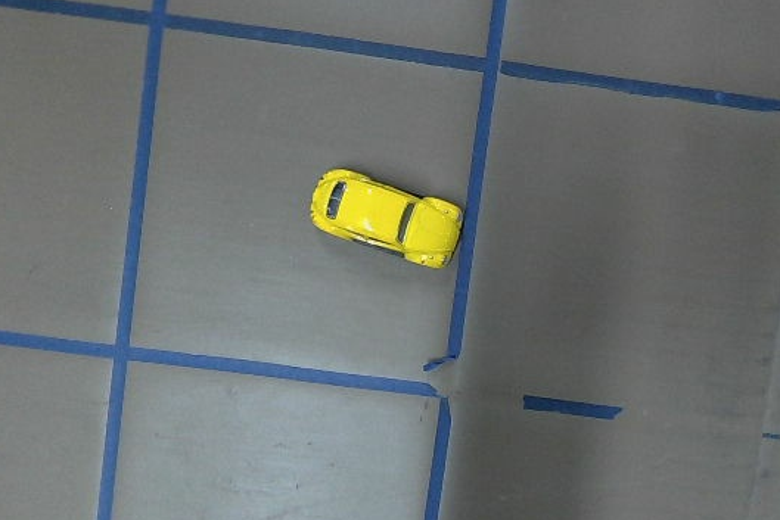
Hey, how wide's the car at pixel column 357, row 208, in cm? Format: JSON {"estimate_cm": 4.3}
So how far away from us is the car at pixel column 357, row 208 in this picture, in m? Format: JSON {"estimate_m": 0.467}
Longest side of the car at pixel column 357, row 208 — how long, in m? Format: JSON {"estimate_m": 0.105}
